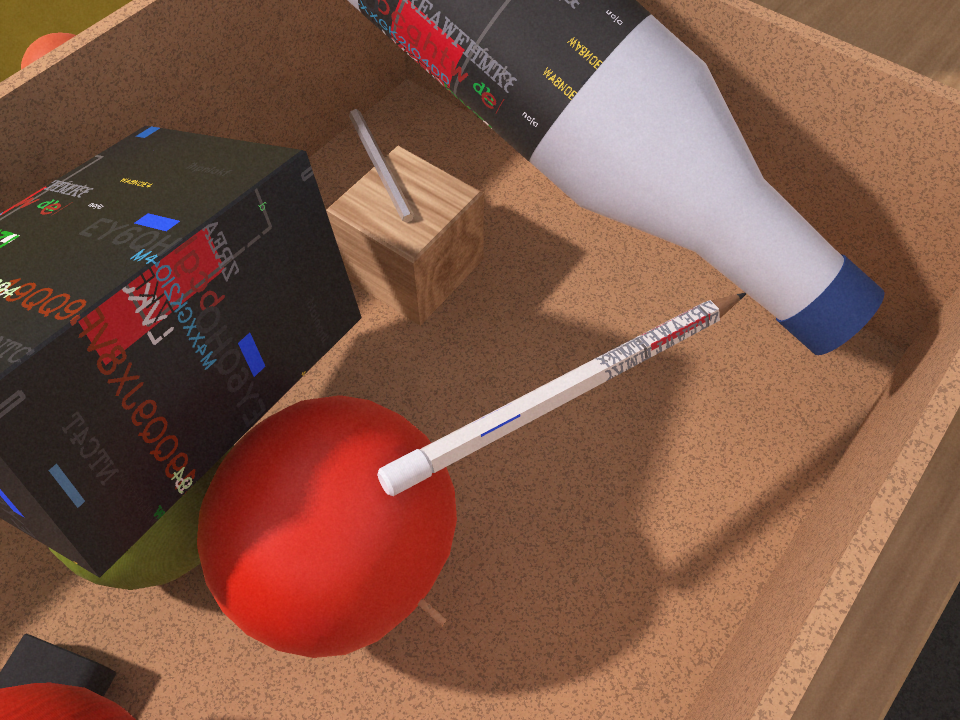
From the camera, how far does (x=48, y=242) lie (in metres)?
0.225

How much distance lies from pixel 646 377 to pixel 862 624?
12.4 centimetres

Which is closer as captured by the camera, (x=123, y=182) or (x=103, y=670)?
(x=123, y=182)

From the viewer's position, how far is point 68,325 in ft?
0.630

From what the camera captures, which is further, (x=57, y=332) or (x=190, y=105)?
(x=190, y=105)

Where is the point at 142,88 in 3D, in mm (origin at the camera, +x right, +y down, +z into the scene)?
(-129, -104, 315)

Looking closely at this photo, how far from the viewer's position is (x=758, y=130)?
32.7 centimetres

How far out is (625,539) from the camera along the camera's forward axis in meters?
0.313

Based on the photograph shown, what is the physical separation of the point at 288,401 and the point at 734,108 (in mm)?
217

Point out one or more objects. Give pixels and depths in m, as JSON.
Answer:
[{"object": "bottle", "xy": [634, 141], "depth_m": 0.246}, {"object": "pencil", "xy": [548, 397], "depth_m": 0.245}]

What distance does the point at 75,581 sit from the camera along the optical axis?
305 millimetres

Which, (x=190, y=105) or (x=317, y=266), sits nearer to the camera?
(x=317, y=266)

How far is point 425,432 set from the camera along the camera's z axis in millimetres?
337

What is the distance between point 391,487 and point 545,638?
0.347ft

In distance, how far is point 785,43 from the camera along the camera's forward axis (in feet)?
0.964

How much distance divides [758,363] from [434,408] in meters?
0.141

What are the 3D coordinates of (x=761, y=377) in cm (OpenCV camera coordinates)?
(12.0, 0.7, 35.1)

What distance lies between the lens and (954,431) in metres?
0.341
